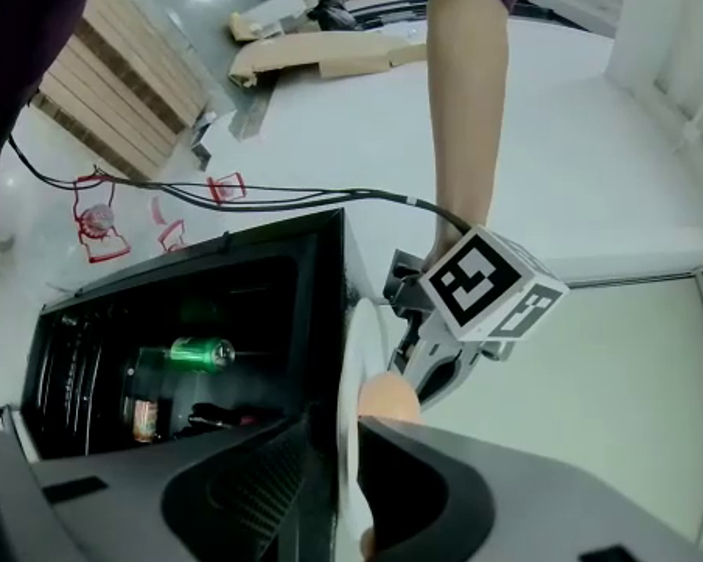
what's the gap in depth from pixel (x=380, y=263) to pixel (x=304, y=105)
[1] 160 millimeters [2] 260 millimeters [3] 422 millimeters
[3]
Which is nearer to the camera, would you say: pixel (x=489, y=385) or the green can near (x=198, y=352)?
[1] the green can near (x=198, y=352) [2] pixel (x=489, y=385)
[1]
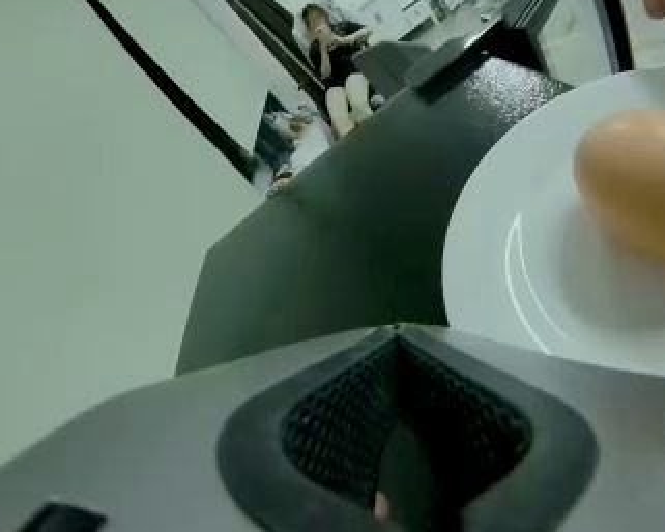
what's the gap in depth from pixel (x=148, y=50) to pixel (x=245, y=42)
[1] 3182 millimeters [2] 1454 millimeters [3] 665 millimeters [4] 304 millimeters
[2]
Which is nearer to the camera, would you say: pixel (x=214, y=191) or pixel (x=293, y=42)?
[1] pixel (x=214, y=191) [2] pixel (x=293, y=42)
[1]
